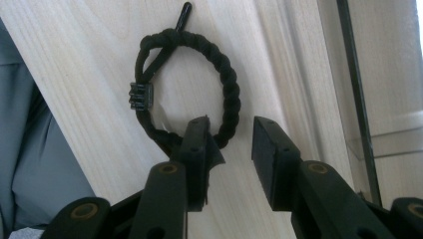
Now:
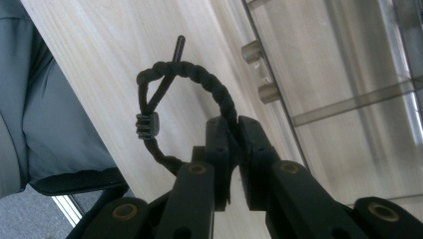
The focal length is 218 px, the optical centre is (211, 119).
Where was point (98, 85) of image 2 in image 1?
[118, 175]
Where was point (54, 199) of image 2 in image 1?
hidden
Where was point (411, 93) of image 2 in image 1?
out of view
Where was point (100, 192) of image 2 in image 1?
hidden
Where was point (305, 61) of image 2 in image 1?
[382, 185]
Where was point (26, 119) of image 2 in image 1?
[17, 179]
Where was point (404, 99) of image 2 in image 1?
out of view
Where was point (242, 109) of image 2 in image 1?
hidden
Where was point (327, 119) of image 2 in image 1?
out of view
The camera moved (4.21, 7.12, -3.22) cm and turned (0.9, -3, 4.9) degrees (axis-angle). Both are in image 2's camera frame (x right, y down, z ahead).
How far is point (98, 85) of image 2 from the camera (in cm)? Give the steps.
Match in image 1: (118, 175)
Lens distortion: small
With the camera's turn undone = (118, 175) rotated by (-0.9, 3, -4.9) degrees = (136, 185)
Shift in y = 185 - 85 = 100 px
Pixels from centre = 185 - 119 = 66 px
Depth = (focal length * move down - pixels from centre * move ahead) / shift = (218 * 7.12 - 66 * (-3.22)) / 100 = (1552.16 - (-212.52)) / 100 = 1764.68 / 100 = 17.6 cm
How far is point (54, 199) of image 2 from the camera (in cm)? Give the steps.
Match in image 1: hidden, so can't triangulate
Depth by eye: about 98.7 cm
